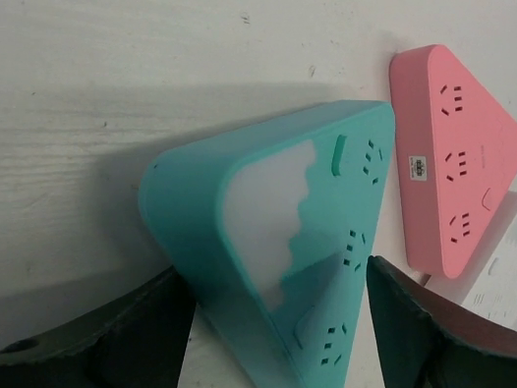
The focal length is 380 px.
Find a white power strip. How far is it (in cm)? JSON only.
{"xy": [488, 288], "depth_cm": 28.3}
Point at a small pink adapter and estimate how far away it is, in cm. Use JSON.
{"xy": [460, 144], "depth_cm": 24.4}
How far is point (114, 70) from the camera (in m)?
0.127
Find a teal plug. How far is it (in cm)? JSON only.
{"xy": [261, 211], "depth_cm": 11.4}
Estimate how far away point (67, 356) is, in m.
0.063
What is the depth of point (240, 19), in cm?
16.2
